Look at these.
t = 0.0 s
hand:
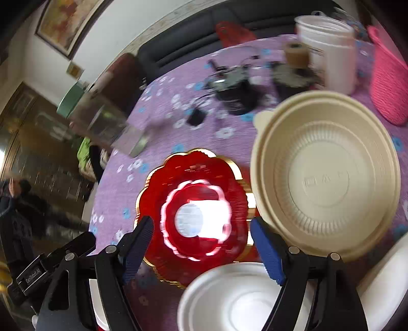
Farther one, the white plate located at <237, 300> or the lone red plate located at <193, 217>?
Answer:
lone red plate
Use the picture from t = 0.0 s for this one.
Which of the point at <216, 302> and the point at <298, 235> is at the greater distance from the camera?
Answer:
point at <216, 302>
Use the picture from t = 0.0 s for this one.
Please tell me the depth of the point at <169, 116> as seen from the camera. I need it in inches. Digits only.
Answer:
12.6
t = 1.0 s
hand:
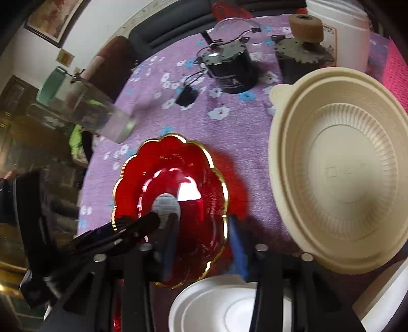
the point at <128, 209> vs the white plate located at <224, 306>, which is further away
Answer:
point at <128, 209>
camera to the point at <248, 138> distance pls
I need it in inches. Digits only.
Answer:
6.0
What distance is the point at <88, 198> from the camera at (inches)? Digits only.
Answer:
11.7
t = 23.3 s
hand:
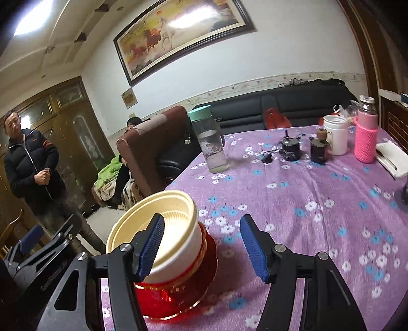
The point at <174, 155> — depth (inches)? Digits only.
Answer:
58.1
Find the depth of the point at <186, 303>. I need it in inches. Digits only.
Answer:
6.5
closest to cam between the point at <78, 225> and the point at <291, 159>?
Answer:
point at <78, 225>
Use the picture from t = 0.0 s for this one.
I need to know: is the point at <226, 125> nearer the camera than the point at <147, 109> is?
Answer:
yes
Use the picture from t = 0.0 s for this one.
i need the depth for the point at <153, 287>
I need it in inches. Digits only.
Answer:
7.1
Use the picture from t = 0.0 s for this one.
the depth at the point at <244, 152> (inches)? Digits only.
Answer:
7.5
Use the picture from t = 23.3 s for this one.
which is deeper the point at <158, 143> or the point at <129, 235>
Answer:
point at <158, 143>
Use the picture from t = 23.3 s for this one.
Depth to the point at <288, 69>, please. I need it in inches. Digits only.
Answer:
45.5
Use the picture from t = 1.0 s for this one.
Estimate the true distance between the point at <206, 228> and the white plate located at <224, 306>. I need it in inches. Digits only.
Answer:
3.3
